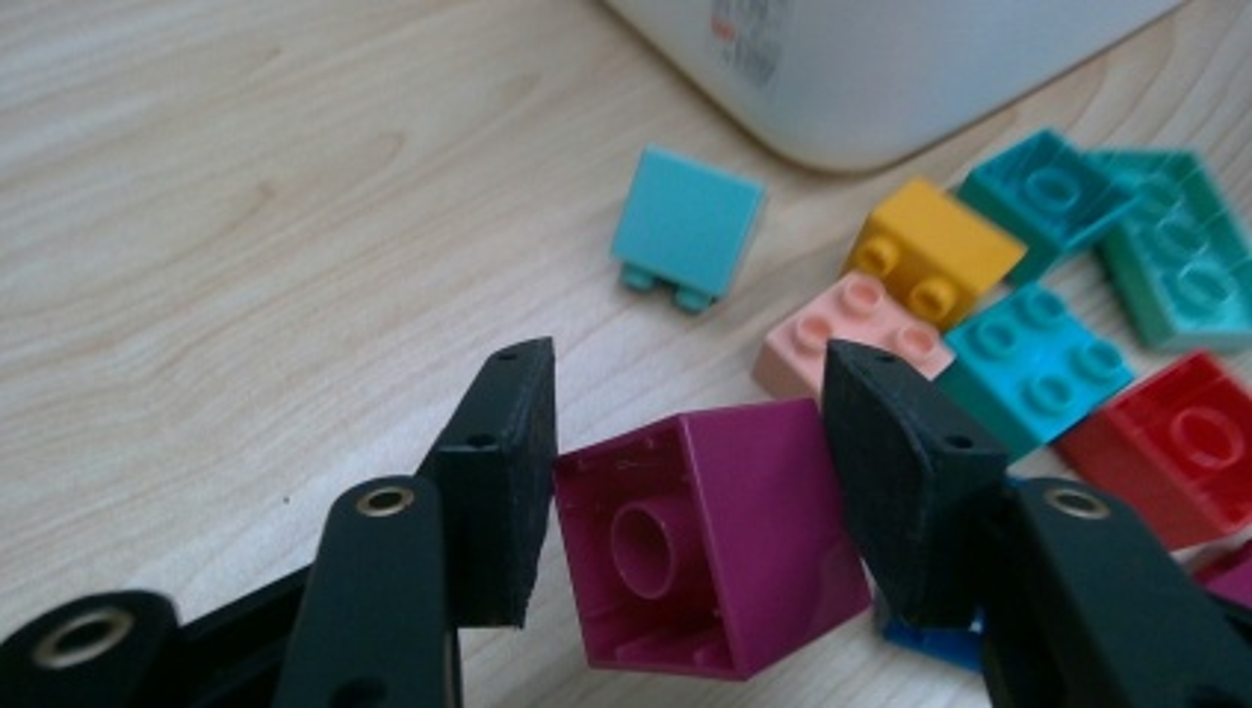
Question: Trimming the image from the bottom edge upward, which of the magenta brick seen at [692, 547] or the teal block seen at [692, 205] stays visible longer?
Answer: the teal block

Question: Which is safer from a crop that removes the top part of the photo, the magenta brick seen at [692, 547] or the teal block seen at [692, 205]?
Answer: the magenta brick

